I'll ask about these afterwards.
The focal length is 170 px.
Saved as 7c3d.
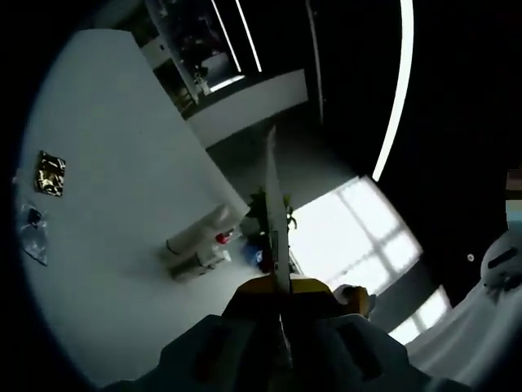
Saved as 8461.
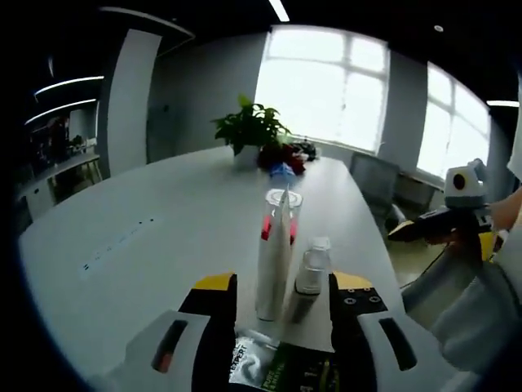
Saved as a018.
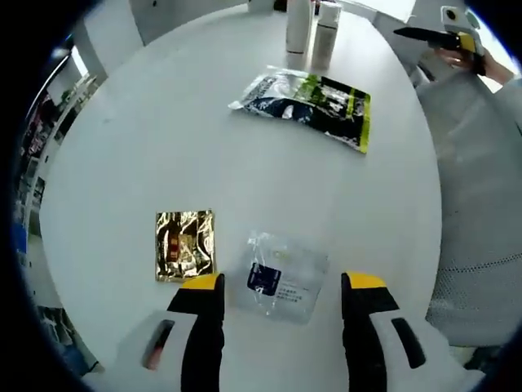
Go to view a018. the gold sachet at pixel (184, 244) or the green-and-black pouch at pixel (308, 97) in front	the gold sachet
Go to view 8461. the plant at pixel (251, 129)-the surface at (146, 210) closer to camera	the surface at (146, 210)
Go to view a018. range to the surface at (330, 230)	0.13 meters
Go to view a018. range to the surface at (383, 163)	0.16 meters
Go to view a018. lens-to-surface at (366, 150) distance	0.16 meters
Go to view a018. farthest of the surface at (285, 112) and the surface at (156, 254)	the surface at (285, 112)
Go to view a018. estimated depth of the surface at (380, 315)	0.06 meters
